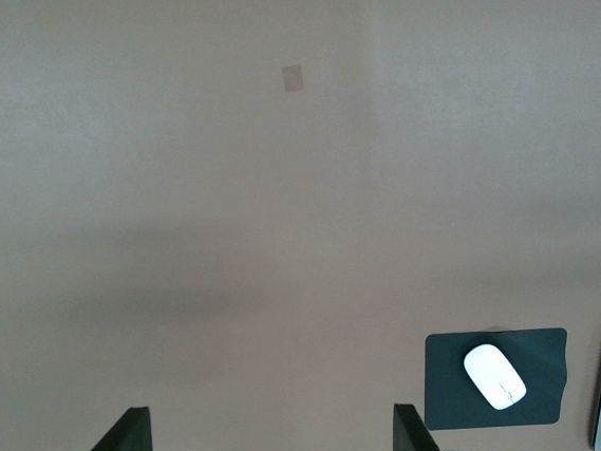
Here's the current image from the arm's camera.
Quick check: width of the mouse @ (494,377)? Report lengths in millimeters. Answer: roughly 59 millimeters
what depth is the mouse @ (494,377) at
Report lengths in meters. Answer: roughly 0.585 meters
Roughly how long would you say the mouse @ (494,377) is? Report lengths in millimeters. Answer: roughly 94 millimeters
